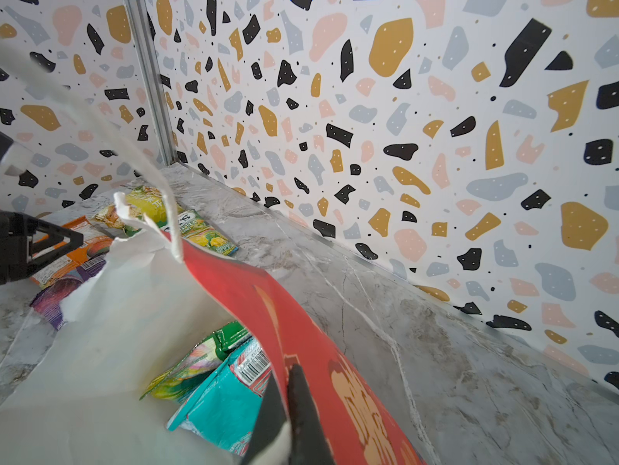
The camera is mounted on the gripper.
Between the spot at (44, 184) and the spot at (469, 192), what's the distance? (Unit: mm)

roughly 842 millimetres

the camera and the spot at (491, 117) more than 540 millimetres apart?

no

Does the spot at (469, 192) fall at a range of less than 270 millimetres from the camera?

no

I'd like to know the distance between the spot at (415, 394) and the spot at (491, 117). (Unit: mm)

roughly 344 millimetres

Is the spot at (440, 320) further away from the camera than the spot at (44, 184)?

no

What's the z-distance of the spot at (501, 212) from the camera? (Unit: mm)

roughly 391 millimetres

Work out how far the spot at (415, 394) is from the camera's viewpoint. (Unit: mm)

roughly 354 millimetres

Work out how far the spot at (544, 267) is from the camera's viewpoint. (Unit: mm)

roughly 395 millimetres

